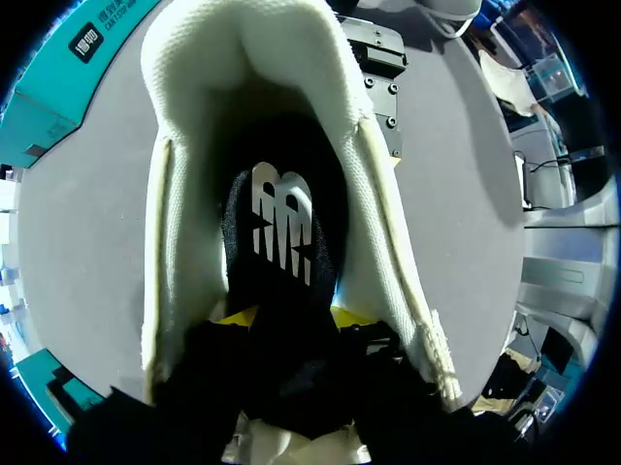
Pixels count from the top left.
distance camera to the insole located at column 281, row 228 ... 10.5 centimetres
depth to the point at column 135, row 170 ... 12.4 centimetres
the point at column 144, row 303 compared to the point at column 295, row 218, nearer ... The point at column 295, row 218
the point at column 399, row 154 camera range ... 8.7 centimetres
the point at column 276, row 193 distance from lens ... 10.5 centimetres
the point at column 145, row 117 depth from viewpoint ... 12.3 centimetres
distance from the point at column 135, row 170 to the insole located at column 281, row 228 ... 14.1 centimetres
